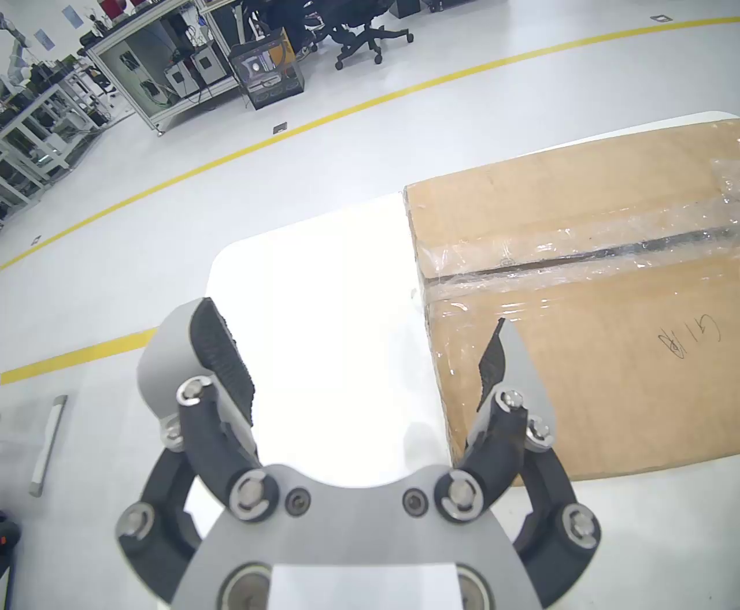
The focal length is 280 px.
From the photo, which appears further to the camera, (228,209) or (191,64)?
(191,64)

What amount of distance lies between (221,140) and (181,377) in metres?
2.758

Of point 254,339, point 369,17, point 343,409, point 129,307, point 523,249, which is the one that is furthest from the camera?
point 369,17

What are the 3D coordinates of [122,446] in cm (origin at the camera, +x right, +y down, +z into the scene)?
(-100.5, 58.7, 110.0)

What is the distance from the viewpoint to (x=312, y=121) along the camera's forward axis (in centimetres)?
195.7

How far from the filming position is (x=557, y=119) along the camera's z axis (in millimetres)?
1339

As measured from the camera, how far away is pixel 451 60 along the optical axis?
1.879 m

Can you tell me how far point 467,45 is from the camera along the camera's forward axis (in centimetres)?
192.7

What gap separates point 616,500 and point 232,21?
11.104 ft

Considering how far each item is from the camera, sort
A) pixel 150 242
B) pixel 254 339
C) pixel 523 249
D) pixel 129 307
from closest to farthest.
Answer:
pixel 523 249, pixel 254 339, pixel 129 307, pixel 150 242

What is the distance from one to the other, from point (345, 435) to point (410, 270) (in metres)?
0.241

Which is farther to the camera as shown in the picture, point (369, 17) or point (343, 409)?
point (369, 17)

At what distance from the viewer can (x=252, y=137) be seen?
2.079 meters

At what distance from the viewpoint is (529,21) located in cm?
190.3

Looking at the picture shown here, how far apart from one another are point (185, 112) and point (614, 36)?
3.749m

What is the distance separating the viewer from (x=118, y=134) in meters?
3.129

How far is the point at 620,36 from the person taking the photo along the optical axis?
1.562 m

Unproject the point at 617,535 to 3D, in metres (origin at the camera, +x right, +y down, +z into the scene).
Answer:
(0.230, 0.205, 0.218)

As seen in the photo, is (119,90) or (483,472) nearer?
(483,472)

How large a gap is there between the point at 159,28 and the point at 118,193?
1581 mm

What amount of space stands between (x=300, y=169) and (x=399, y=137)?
2.058 feet

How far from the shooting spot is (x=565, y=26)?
1.756 m

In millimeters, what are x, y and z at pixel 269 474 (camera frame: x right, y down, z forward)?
(-21, 38, 62)
